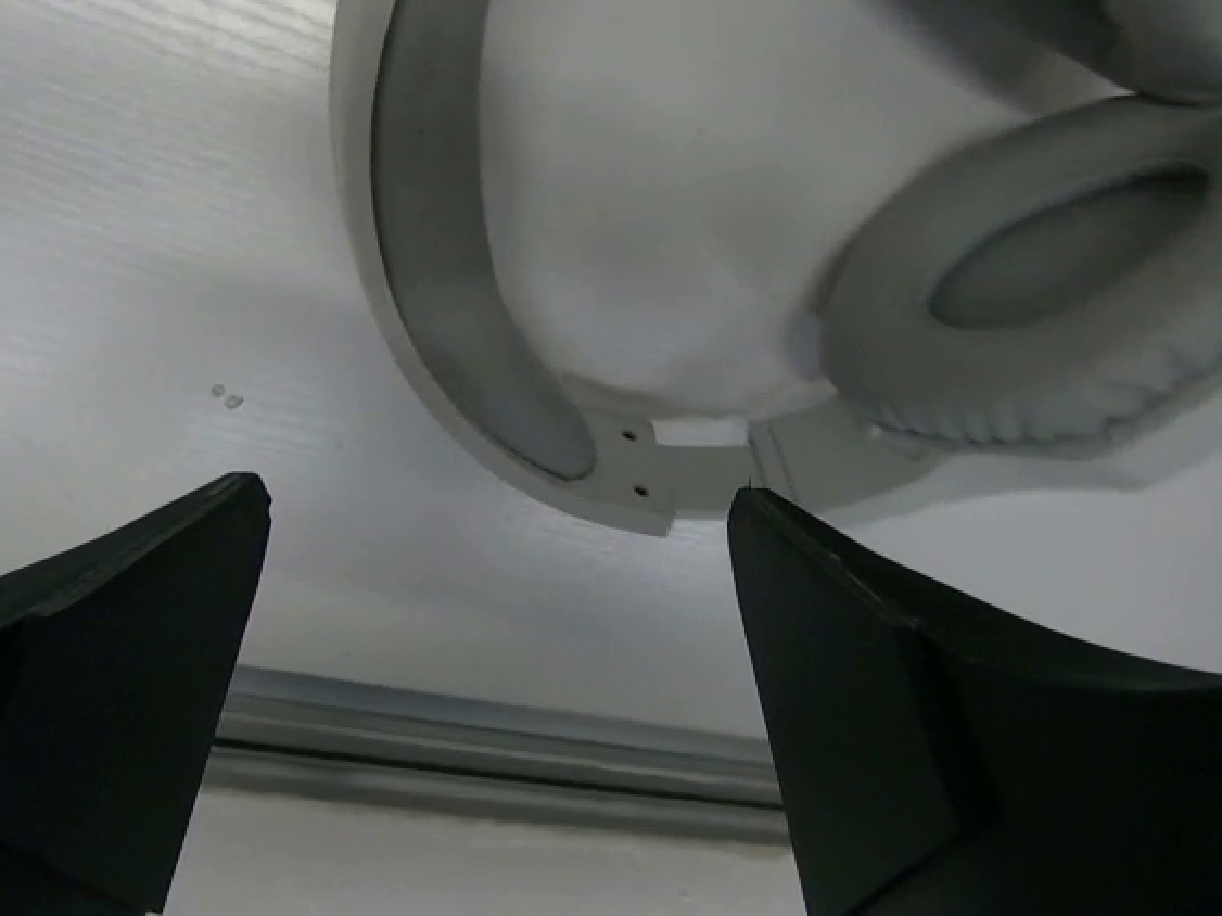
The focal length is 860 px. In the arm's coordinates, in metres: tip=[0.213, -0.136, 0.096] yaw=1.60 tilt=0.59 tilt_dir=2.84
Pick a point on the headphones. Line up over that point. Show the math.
Headphones: pixel (988, 374)
Going straight down, the gripper lands at: (457, 411)
Error right in the image ≈ 0.110 m
Error up in the image ≈ 0.012 m
Image right, in the arm's axes = (cos(yaw), sin(yaw)) = (cos(1.60), sin(1.60)) = (-0.029, 1.000)
Image up, in the arm's axes = (-sin(yaw), cos(yaw)) = (-1.000, -0.029)
Move = error right × image right + error up × image up = 0.110 × (-0.029, 1.000) + 0.012 × (-1.000, -0.029) = (-0.015, 0.110) m
New position = tip + move = (0.213, -0.136) + (-0.015, 0.110) = (0.198, -0.026) m
Distance to move = √((-0.015)² + 0.110²) = 0.111 m
Lined up to begin with (within 0.02 m)? 0.111 ≥ 0.02, so no
